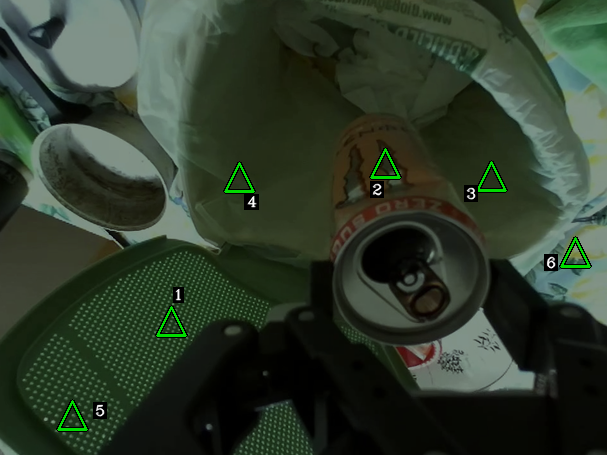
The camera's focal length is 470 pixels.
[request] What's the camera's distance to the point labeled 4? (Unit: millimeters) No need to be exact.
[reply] 331
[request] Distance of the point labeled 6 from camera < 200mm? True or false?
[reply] false
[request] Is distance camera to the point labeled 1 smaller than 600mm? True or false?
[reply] true
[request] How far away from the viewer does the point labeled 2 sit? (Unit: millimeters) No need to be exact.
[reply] 195
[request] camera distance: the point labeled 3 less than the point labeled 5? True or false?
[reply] false
